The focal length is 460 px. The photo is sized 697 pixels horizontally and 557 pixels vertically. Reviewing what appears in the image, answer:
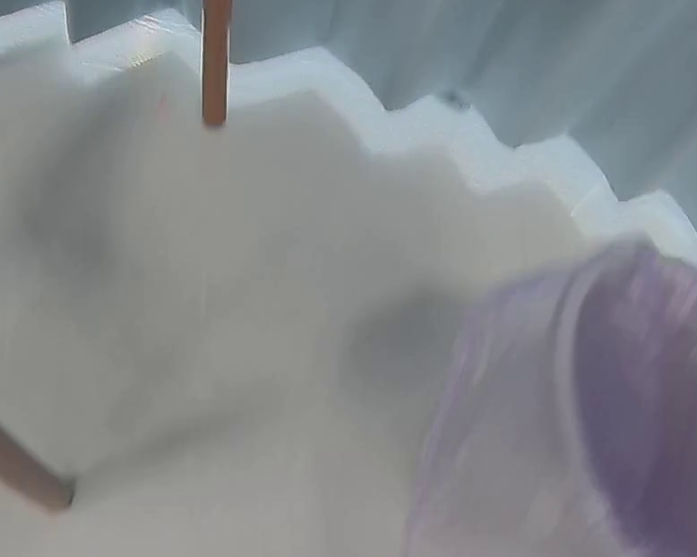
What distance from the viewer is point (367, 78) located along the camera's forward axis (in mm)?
583

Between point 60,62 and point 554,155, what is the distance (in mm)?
700

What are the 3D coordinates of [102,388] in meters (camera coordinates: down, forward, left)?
(0.083, 0.359, 0.205)

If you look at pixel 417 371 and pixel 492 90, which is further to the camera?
pixel 492 90

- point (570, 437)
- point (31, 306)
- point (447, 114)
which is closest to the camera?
point (570, 437)

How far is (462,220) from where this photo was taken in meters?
0.557

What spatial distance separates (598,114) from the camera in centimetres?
60.2

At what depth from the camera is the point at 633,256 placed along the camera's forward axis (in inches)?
9.35

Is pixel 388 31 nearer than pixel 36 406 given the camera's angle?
No

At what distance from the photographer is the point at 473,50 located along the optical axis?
22.56 inches

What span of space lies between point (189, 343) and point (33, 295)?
0.501 ft

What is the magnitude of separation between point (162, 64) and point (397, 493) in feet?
1.903

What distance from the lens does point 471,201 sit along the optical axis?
0.580 meters

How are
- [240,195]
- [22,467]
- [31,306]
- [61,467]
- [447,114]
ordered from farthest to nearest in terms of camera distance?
[447,114] > [240,195] > [31,306] > [61,467] > [22,467]

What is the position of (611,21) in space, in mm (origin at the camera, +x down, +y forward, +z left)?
(-288, 425, -265)

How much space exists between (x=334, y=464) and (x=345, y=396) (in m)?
0.062

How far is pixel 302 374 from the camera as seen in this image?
0.406 meters

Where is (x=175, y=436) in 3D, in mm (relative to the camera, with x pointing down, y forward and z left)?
(121, 352, 142)

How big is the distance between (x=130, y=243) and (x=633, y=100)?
0.637 m

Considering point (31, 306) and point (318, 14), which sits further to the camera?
point (318, 14)

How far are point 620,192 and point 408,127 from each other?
1.069 feet

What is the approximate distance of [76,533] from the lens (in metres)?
0.294

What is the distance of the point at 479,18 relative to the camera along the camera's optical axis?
20.49 inches
